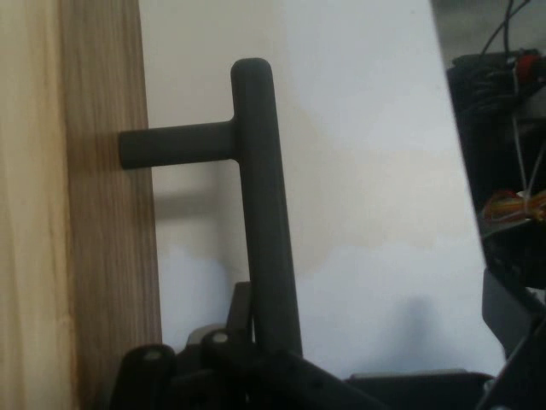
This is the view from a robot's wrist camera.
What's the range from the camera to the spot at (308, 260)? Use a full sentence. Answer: Measured from the camera, the spot at (308, 260) is 24.6 cm away.
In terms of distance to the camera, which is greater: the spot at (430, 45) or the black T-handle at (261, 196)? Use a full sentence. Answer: Of the spot at (430, 45) and the black T-handle at (261, 196), the one sitting further away is the spot at (430, 45).
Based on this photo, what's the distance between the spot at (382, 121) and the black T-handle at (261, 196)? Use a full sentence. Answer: A string stretched from the spot at (382, 121) to the black T-handle at (261, 196) would measure 12.3 cm.
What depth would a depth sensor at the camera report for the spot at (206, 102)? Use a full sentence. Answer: Along the camera's viewing axis, the spot at (206, 102) is 25.8 cm out.
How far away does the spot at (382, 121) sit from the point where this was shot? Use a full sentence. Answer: Along the camera's viewing axis, the spot at (382, 121) is 25.8 cm out.
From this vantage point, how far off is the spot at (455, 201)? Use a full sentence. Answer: Measured from the camera, the spot at (455, 201) is 25.2 cm away.
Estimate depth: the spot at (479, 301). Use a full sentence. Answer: Along the camera's viewing axis, the spot at (479, 301) is 24.4 cm out.
